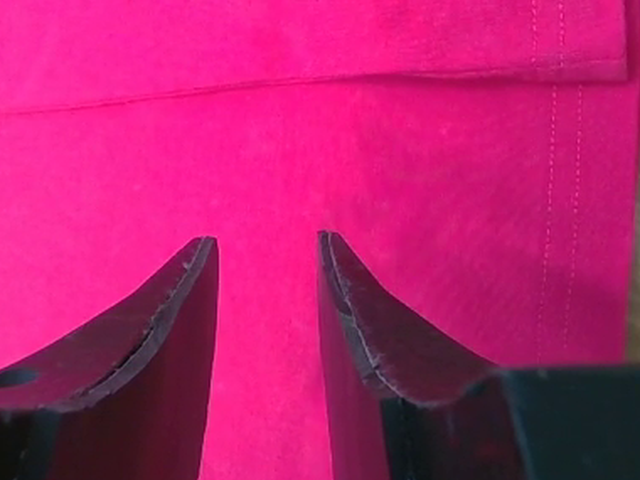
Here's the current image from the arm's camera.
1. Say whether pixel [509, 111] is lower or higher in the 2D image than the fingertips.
In the 2D image, pixel [509, 111] appears higher than the fingertips.
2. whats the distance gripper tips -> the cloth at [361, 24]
Around 0.085 meters to the cloth at [361, 24].
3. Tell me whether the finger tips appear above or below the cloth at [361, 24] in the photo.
In the photo, the finger tips are below the cloth at [361, 24].
